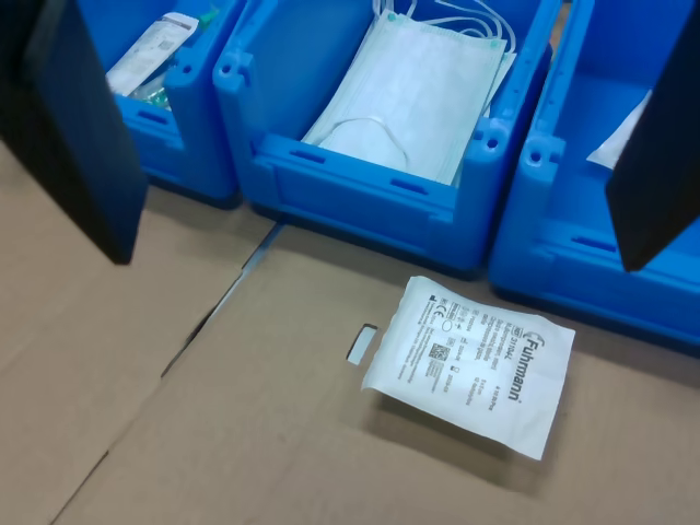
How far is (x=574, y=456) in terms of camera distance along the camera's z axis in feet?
1.05

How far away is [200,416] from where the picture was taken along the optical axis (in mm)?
326

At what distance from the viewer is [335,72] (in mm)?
464

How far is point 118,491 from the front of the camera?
11.73 inches

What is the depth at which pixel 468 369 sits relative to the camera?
0.31 metres

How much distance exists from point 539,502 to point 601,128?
262mm

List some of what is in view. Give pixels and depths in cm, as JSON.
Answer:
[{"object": "packet", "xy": [473, 362], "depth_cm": 31.5}]

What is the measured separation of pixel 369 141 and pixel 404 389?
18.5 centimetres

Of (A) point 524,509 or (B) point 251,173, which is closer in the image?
(A) point 524,509

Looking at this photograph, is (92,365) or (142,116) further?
(142,116)

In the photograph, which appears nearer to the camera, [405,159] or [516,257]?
[516,257]

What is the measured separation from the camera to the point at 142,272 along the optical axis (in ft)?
1.28

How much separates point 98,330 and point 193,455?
0.09m

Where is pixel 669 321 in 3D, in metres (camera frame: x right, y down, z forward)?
(0.158, 0.030, 0.341)

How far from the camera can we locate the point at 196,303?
0.38m

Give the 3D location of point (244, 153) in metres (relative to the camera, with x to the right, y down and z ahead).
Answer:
(-0.060, -0.059, 0.372)

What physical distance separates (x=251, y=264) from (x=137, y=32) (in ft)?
0.75

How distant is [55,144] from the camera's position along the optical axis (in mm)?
89
